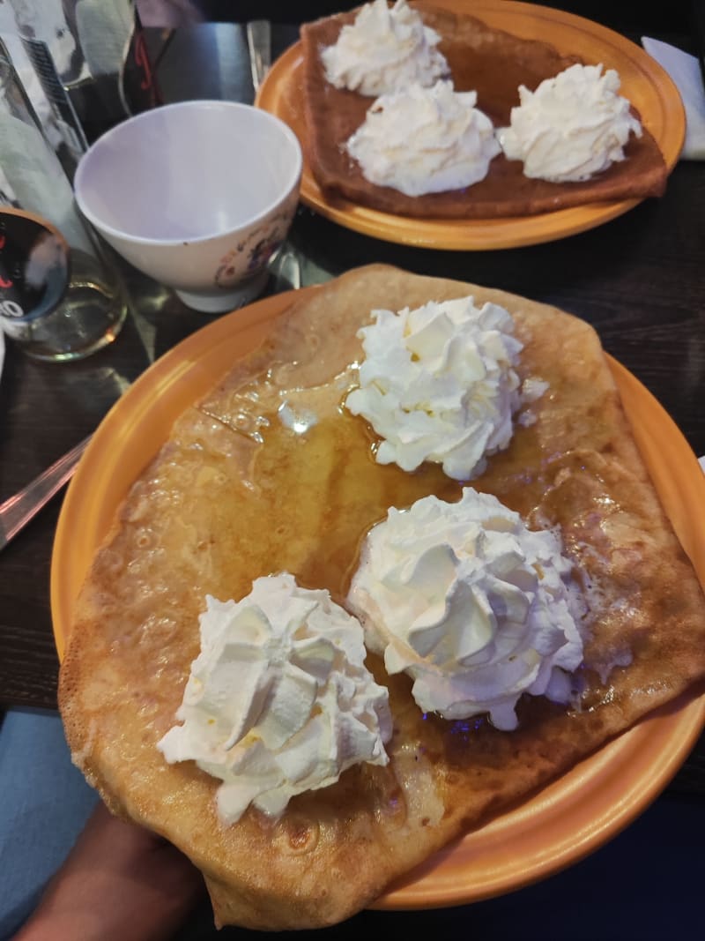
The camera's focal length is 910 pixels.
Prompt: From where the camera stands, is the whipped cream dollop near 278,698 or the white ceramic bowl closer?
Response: the whipped cream dollop

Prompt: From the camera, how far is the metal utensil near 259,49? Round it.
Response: 59 centimeters

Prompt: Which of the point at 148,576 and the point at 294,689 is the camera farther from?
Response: the point at 148,576

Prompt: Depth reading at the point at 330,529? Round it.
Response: 36 centimeters

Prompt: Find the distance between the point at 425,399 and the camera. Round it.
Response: 37 centimeters

